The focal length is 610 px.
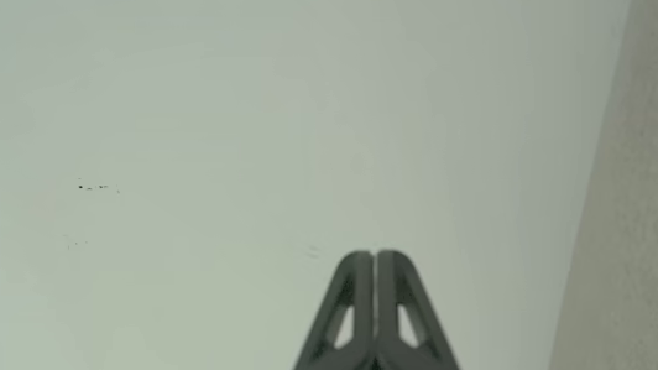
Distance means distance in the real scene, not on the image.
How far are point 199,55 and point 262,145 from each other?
0.10 m

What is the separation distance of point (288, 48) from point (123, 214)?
0.24m

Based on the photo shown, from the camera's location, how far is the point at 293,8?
0.53m

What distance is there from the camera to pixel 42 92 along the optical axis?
0.57 m

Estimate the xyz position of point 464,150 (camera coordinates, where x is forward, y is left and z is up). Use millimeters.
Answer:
(567, -128, 33)

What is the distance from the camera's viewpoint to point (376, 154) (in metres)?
0.57

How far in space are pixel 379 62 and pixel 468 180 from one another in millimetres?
142

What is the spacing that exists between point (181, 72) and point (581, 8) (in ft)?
1.16

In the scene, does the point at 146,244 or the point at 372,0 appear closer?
the point at 372,0

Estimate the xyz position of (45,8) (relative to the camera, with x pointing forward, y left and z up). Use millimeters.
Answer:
(539, 241, 150)

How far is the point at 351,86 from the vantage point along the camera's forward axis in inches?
21.61

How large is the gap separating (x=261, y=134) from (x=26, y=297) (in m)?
0.33

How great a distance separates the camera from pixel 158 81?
55.9 centimetres

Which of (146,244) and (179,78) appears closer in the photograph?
(179,78)

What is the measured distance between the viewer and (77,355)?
2.290 feet

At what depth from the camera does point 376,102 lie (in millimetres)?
554

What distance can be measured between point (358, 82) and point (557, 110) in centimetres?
18.5

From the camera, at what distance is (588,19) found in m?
0.52

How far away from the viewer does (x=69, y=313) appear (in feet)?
2.22

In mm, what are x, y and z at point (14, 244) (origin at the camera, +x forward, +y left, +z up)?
(643, 328, -63)
